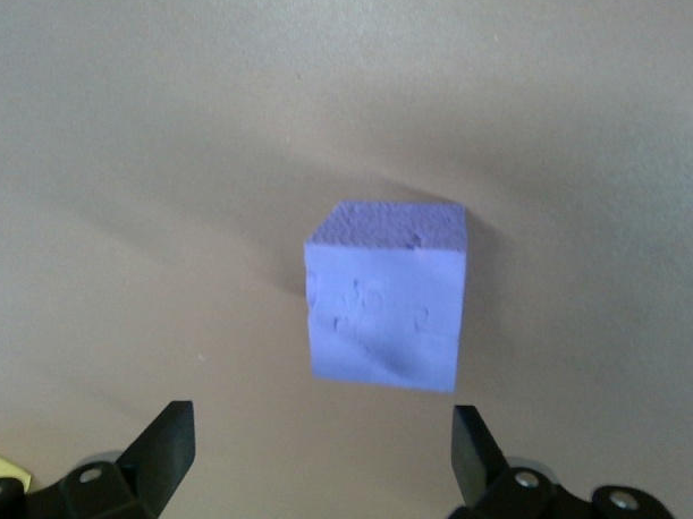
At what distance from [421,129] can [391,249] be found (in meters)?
0.069

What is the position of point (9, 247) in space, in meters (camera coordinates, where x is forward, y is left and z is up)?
(0.274, 0.210, 0.007)

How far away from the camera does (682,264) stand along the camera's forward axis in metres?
0.193

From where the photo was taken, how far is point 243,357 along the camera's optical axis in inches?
10.51

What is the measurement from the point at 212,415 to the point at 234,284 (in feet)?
0.334

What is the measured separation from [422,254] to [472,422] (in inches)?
2.25

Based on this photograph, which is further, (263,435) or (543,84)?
(263,435)

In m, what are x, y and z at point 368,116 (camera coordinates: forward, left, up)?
(0.199, -0.010, 0.065)

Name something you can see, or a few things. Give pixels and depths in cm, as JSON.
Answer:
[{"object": "loose purple cube", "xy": [387, 297], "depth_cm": 16.4}]

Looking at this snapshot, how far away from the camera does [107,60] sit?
0.215m

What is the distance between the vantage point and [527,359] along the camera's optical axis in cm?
22.7

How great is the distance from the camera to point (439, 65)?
0.185 m

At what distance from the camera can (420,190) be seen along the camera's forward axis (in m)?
0.206

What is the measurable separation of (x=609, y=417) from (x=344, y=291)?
0.555 feet

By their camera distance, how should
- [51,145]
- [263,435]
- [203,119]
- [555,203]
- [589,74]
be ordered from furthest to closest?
[263,435] > [51,145] > [203,119] > [555,203] > [589,74]

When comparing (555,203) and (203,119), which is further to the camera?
(203,119)

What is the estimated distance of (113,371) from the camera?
29.5cm

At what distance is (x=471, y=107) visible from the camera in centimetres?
18.8
